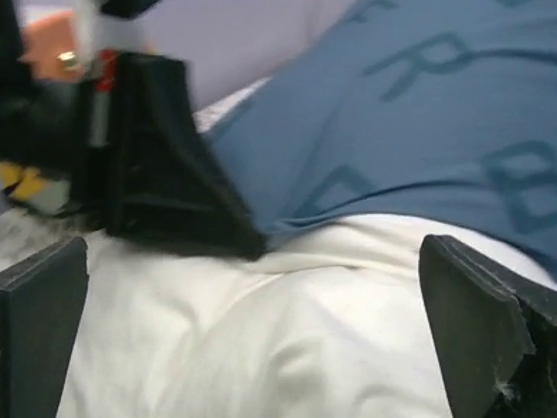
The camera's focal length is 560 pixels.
In this picture, the pillowcase at (503, 104) is left of the gripper or right? Answer: Right.
In which direction and by how much should the end effector translate sideways to align with the pillow at (248, 417)? Answer: Left 0.5 centimeters.
Need depth of the pillow at (248, 417) from the camera. Answer: 21.7 centimeters.
Tell me the along-axis distance from the gripper's tips to the pillowcase at (503, 104). Answer: 14.0 centimeters.
